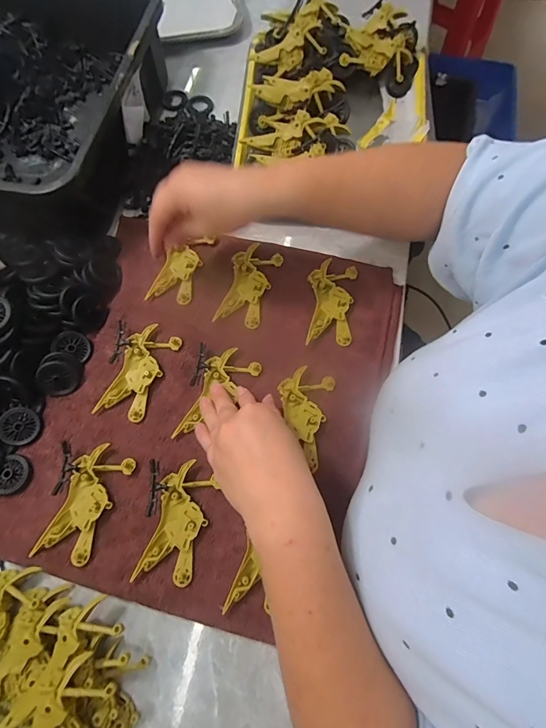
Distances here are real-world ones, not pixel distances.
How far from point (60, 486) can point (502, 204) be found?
1.475ft

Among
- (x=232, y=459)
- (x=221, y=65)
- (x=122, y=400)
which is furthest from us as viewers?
(x=221, y=65)

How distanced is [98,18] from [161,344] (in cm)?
51.4

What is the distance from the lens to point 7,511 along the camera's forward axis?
33.9cm

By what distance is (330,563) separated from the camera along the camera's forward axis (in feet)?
0.789

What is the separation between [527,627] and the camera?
16.5 cm

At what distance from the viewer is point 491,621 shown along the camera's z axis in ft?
0.584

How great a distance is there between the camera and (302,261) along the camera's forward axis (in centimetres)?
43.9

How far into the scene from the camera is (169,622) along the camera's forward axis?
31.7 centimetres

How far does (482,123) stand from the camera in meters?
1.490

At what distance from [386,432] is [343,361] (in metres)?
0.111

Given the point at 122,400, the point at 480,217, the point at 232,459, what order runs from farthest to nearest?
the point at 122,400
the point at 480,217
the point at 232,459

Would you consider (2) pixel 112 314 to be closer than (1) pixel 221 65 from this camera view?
Yes

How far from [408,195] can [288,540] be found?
31.2 cm

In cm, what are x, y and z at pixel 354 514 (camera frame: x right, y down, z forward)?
(6.4, 11.7, 28.5)

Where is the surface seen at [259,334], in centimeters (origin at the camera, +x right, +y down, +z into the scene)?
(-1.5, -3.2, 40.3)

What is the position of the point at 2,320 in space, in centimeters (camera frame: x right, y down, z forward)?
(-25.4, -4.1, 34.5)

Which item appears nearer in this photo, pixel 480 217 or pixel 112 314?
pixel 480 217

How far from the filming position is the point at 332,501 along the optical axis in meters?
0.340

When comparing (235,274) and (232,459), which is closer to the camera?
(232,459)

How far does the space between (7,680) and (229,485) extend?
229mm

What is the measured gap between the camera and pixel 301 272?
1.406 feet

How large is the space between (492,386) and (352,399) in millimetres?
156
